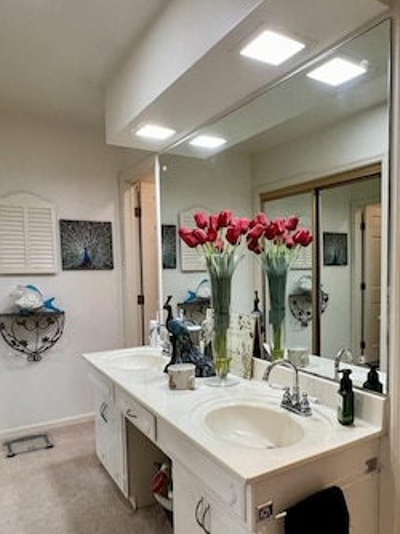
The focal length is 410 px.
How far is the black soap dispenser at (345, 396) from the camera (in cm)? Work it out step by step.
Edges: (346, 368), (346, 425)
Physical span ≈ 21.5 cm
Span in pixels = 425 - 368 = 57 px
Distance = focal length · physical span / span in pixels = 410 · 21.5 / 57 = 154.6 cm
